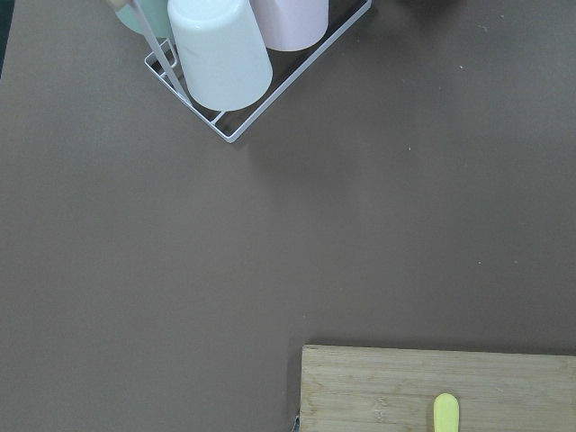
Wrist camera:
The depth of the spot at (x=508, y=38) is 18.1 in.
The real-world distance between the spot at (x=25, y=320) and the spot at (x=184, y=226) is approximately 7.1 in.
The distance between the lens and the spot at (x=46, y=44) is 18.6 in.
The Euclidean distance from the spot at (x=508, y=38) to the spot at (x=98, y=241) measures 19.3 in.
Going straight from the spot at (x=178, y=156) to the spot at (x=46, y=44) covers 8.2 in.
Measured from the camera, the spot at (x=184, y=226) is 16.8 in away.
